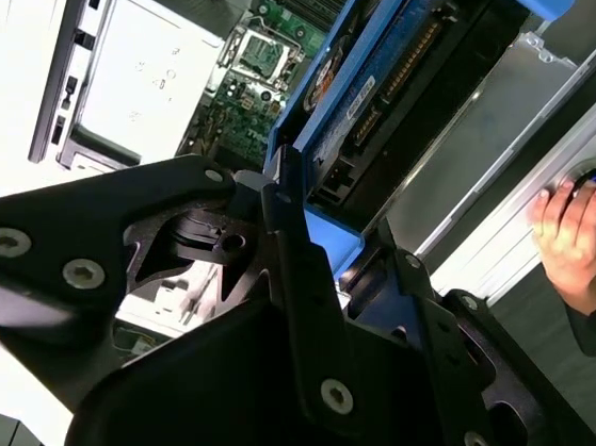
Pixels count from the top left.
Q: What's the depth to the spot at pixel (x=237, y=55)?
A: 41.9cm
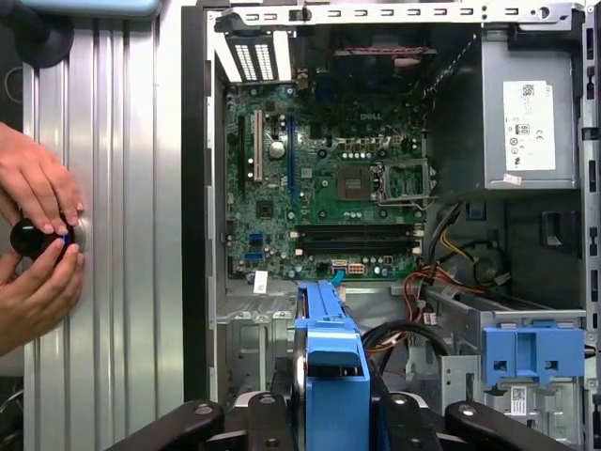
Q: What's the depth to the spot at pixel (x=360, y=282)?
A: 46.9cm
